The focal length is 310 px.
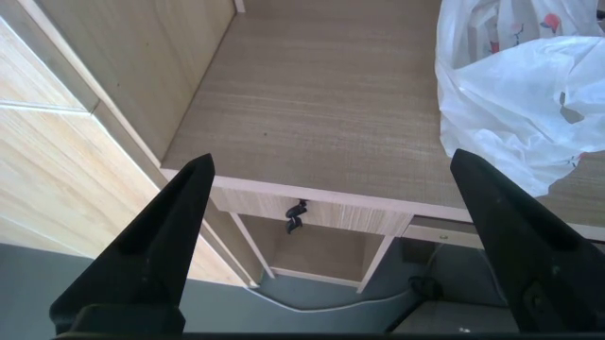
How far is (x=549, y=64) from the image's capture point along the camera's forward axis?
28.6cm

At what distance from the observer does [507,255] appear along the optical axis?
0.09 m

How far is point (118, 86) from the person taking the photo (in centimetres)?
28.9

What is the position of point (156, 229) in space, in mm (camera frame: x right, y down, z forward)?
(-42, 15, 88)

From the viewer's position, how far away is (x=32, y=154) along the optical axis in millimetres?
357

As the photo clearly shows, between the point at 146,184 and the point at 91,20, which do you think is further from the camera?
the point at 146,184

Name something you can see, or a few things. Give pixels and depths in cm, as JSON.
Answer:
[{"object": "bag", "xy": [520, 104], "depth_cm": 29.2}]

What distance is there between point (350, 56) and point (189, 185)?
0.42 metres

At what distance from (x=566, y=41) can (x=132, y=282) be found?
1.257 feet

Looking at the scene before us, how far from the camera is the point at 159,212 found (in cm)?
9.2

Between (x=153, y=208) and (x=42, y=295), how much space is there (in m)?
1.29

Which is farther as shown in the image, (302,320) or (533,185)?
(302,320)

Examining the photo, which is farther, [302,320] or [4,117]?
[302,320]

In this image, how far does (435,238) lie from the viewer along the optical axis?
0.46 m

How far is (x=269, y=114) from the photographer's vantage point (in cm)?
40.9

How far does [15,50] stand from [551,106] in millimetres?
445

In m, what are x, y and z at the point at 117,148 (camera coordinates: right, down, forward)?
(-0.192, -0.029, 0.318)

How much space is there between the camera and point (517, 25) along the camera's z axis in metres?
0.47
